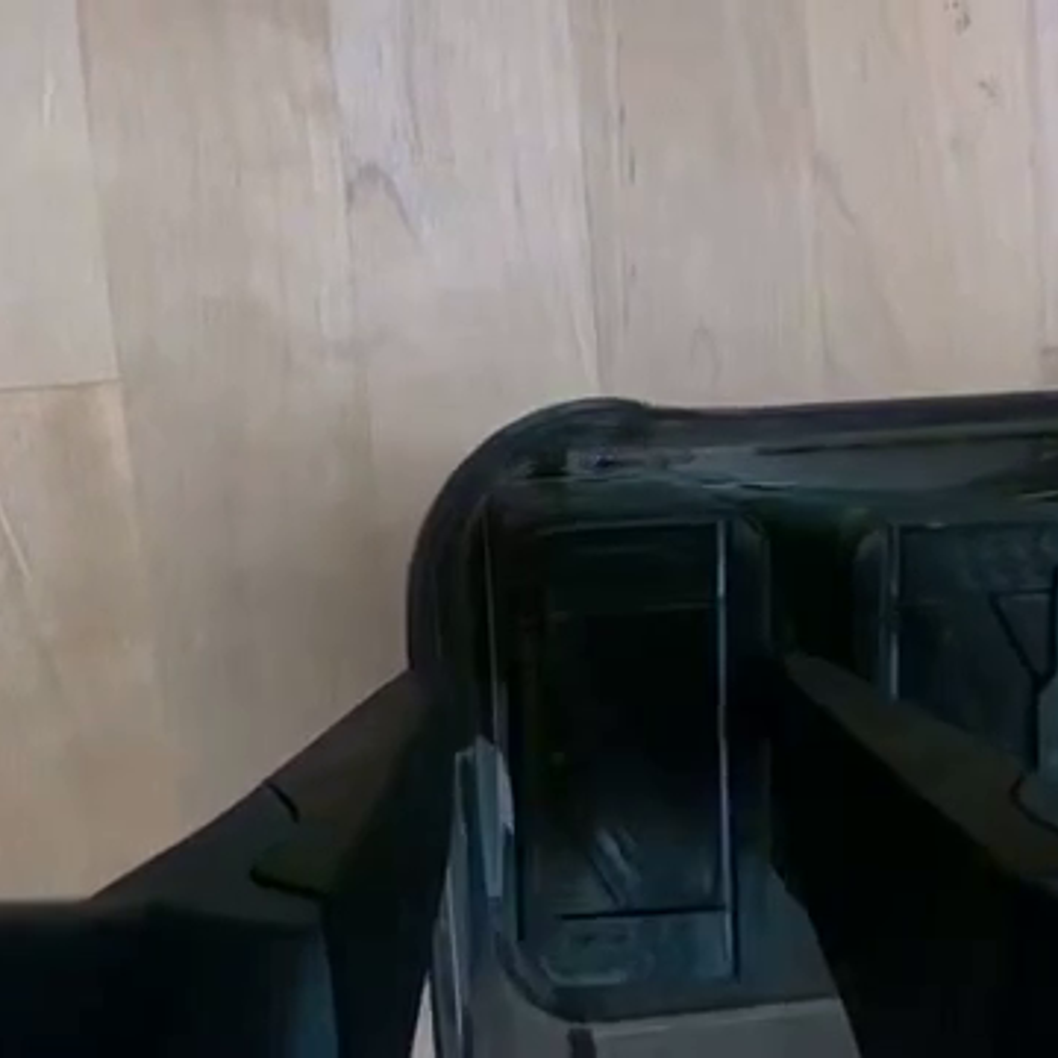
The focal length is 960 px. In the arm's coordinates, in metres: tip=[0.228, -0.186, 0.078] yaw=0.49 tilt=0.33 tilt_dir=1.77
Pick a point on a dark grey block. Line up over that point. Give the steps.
Dark grey block: at (612, 721)
Where the gripper would land: (600, 692)
Gap right in the picture ≈ 0.000 m
Gap up in the picture ≈ -0.002 m
Picture right, in the arm's axes = (cos(yaw), sin(yaw)) = (cos(0.49), sin(0.49)) = (0.882, 0.471)
Picture up, in the arm's axes = (-sin(yaw), cos(yaw)) = (-0.471, 0.882)
Move = gap right × picture right + gap up × picture up = 0.000 × (0.882, 0.471) + (-0.002) × (-0.471, 0.882) = (0.001, -0.002) m
New position = tip + move = (0.228, -0.186) + (0.001, -0.002) = (0.229, -0.188) m
Length of the move = √(0.001² + (-0.002)²) = 0.002 m
Already lined up (within 0.02 m)? 0.002 < 0.02, so yes
